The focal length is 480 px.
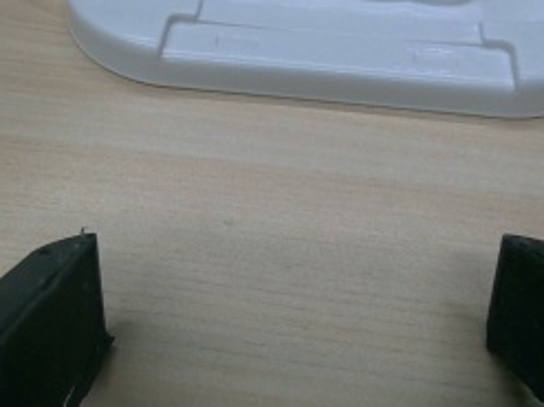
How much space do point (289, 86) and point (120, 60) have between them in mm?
47

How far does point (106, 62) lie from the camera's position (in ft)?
0.445

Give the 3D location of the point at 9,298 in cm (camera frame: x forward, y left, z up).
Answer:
(5.8, 3.3, -1.2)

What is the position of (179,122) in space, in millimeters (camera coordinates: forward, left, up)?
(129, 25, 22)

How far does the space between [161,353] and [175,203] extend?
36 millimetres

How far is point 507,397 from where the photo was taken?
9.4 centimetres

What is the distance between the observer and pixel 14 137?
0.125m

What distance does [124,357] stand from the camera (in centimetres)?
9.6

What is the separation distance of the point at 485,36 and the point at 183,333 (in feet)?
0.356

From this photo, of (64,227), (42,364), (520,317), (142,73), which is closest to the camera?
(42,364)

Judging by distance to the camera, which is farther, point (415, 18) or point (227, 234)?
point (415, 18)

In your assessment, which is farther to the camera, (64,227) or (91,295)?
(64,227)

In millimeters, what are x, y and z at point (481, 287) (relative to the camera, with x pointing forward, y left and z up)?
(107, -46, -19)

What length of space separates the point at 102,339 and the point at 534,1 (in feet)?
0.507

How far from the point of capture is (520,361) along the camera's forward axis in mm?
80

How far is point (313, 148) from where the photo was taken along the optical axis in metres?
0.126

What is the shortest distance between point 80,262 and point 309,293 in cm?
5.1

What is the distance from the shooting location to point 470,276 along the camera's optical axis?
108 millimetres

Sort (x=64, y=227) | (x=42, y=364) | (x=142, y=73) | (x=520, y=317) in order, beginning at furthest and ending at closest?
(x=142, y=73), (x=64, y=227), (x=520, y=317), (x=42, y=364)

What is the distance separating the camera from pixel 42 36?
14.7cm

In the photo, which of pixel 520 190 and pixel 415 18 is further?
pixel 415 18

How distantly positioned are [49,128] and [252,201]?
5.9 centimetres

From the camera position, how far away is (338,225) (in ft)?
0.374
